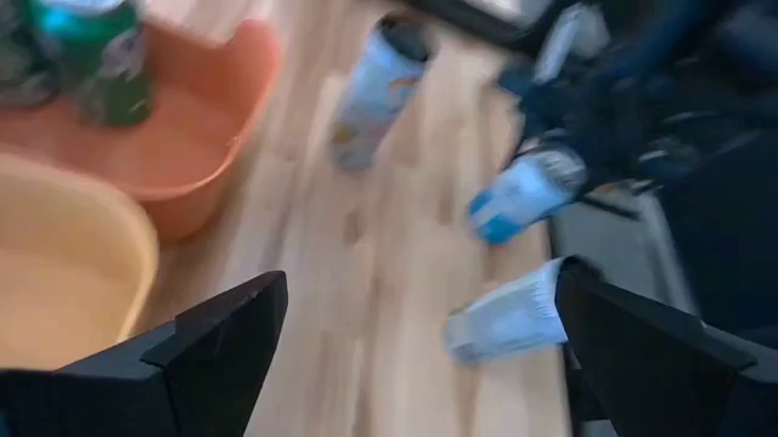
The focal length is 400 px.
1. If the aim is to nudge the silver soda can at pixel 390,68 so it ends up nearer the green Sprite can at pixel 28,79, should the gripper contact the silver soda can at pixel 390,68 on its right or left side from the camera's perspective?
right
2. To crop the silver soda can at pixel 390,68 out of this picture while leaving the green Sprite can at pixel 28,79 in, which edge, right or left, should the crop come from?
right
